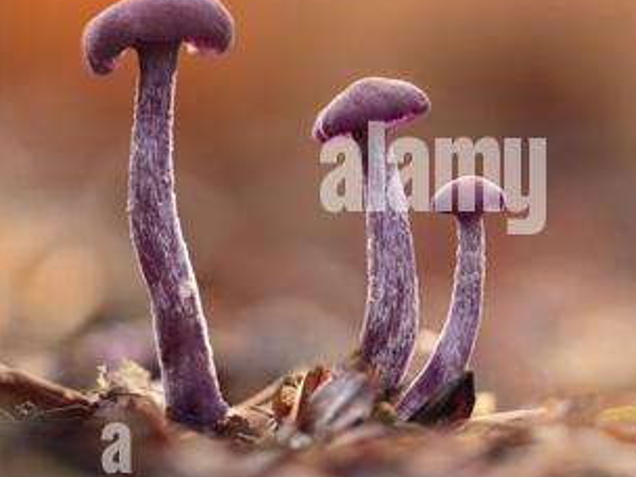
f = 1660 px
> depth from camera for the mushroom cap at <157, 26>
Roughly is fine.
0.28 m
